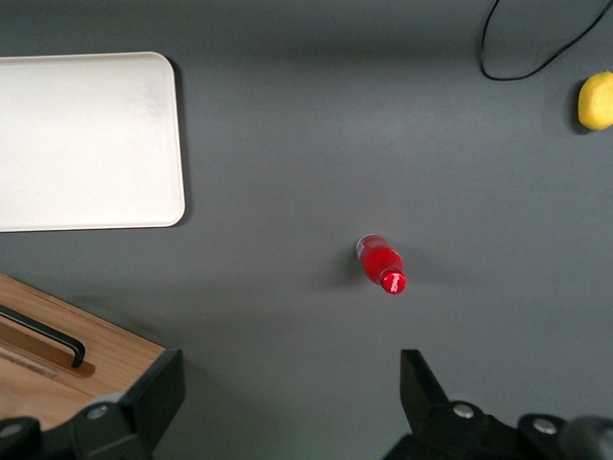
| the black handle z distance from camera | 509 millimeters |
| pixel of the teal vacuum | Teal vacuum not visible |
